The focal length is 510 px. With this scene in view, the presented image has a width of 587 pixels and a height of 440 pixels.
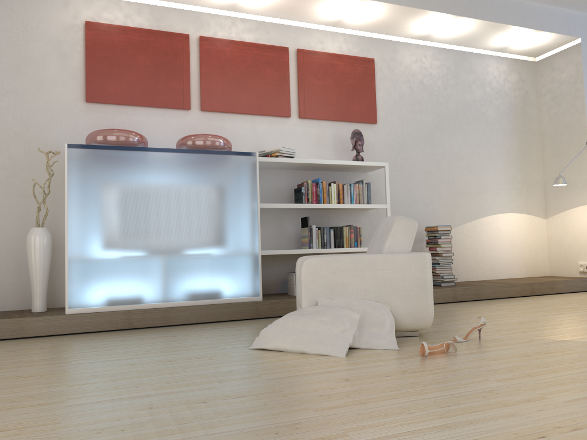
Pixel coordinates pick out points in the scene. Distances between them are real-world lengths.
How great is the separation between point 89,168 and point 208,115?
1533 mm

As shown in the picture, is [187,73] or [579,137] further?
[579,137]

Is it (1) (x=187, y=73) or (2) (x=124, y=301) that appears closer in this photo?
(2) (x=124, y=301)

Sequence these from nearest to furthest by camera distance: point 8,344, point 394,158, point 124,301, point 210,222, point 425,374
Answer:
1. point 425,374
2. point 8,344
3. point 124,301
4. point 210,222
5. point 394,158

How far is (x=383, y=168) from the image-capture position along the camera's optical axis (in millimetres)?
6115

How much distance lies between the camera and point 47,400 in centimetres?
221

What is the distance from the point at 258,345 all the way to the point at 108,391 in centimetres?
110

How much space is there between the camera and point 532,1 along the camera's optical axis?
6.24m

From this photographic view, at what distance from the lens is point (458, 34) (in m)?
6.32

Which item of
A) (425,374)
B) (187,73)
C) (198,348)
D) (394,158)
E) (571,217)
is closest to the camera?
(425,374)

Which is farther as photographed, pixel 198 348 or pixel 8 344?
pixel 8 344

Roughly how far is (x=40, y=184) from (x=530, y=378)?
430 cm

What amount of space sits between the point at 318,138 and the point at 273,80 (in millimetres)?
823

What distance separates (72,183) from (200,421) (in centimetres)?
294

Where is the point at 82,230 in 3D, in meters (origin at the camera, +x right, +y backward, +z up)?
(-1.74, -4.18, -0.08)

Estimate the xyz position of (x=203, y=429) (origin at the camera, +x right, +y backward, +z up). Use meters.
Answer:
(-0.32, -1.78, -0.74)

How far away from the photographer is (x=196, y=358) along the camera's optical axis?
3.01 m

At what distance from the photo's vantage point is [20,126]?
467cm

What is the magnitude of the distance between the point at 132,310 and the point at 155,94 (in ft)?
7.21

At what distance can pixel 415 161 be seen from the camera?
20.7ft

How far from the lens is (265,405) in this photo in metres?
2.05

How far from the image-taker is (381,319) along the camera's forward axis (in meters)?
3.30

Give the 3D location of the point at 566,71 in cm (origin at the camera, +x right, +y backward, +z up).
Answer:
(362, -673, 196)
